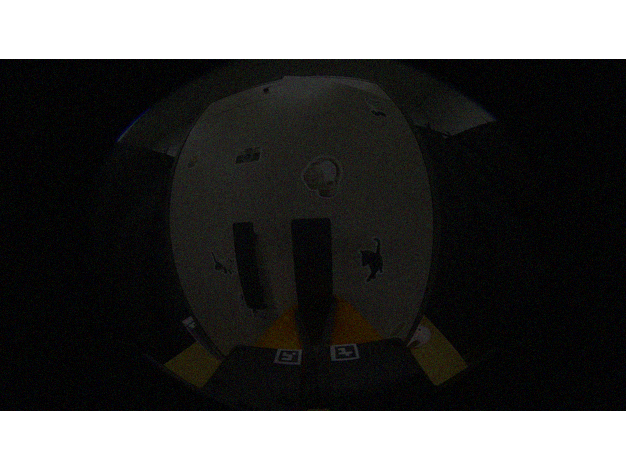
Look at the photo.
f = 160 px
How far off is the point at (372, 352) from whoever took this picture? 5.1 centimeters
